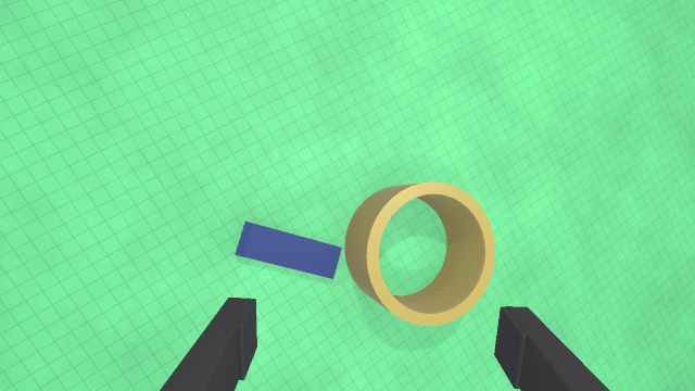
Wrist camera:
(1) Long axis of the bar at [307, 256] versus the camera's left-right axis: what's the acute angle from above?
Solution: 16°.
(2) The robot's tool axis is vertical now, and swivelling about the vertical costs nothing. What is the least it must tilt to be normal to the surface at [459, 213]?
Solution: 90°.
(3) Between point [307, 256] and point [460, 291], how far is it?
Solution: 107 millimeters.
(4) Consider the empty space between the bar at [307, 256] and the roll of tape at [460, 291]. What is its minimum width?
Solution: 5 millimeters.
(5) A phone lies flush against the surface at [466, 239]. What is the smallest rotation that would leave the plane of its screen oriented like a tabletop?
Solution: 90°.
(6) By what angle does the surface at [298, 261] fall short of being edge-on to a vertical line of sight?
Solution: 90°.
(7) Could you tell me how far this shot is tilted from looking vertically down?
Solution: 17°.
